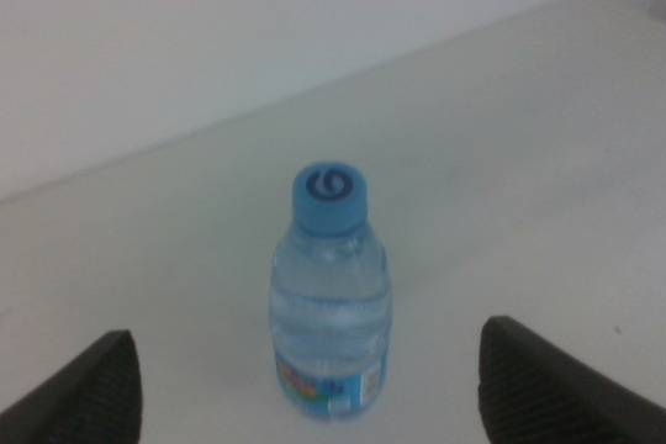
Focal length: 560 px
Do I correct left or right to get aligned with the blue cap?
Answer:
Right.
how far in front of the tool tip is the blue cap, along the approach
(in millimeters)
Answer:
Roughly 118 mm.
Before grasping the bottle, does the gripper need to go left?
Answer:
Nope.
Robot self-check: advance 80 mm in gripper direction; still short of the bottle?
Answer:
Yep.
